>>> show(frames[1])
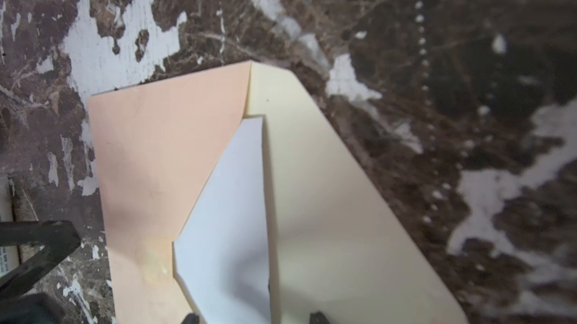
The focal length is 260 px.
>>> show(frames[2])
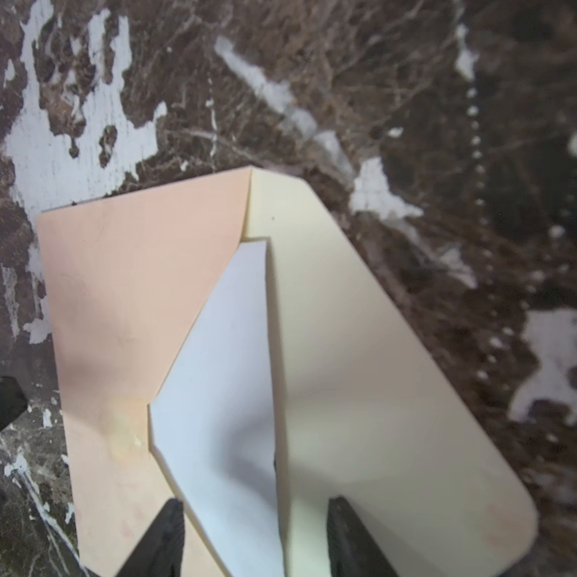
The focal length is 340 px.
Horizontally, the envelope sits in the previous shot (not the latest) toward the left.
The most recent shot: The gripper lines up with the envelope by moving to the left.
